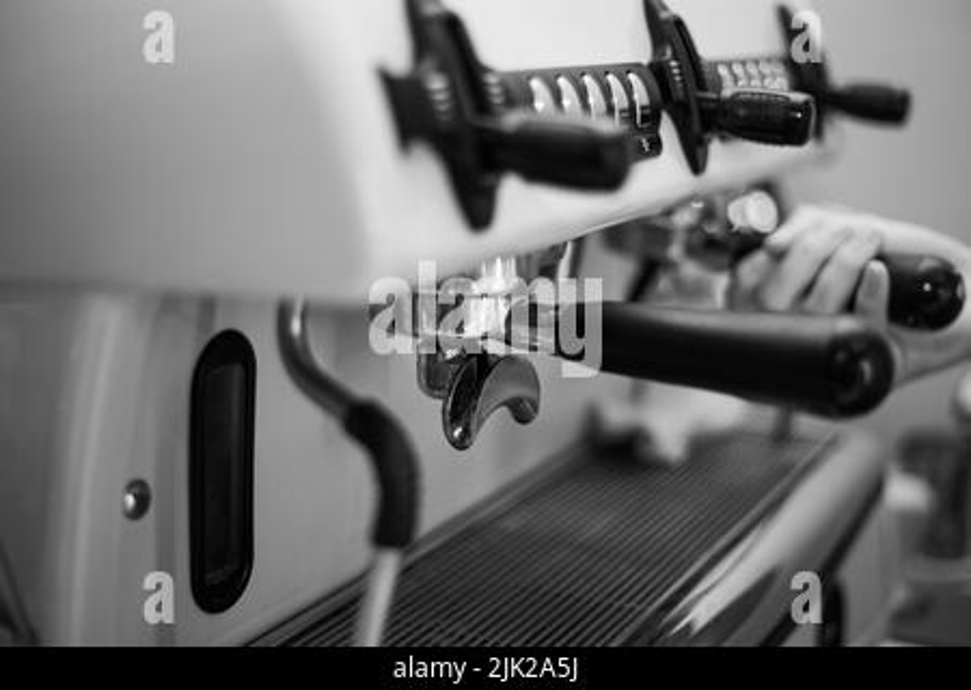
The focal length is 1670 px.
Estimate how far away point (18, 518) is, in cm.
64.3
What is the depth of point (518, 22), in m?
0.656
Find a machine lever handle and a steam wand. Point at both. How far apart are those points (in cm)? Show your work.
Machine lever handle: pixel (734, 354), depth ~ 60.3 cm
Steam wand: pixel (380, 456), depth ~ 63.1 cm
Offset across the image ~ 13.5 cm
Depth offset = 63.1 - 60.3 = 2.8 cm
Total distance = sqrt(offset across the image**2 + depth offset**2) = sqrt(13.5**2 + 2.8**2) = 13.8 cm
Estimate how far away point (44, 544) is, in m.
0.639
